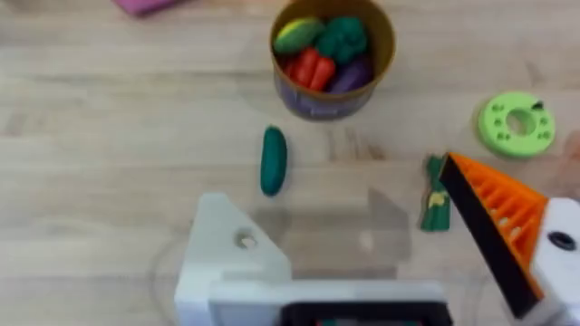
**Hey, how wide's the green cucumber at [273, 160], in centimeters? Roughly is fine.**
Somewhere near 3 centimeters.

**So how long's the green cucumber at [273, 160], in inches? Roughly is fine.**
Estimated 3 inches.

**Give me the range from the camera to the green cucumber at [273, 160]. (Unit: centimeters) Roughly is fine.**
Roughly 41 centimeters from the viewpoint.

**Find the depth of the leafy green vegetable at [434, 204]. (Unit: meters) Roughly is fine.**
About 0.40 meters.

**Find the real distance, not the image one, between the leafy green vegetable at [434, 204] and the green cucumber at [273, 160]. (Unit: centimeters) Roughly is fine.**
It comes to 20 centimeters.

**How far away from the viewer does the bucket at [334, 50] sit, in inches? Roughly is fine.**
The depth is 16 inches.

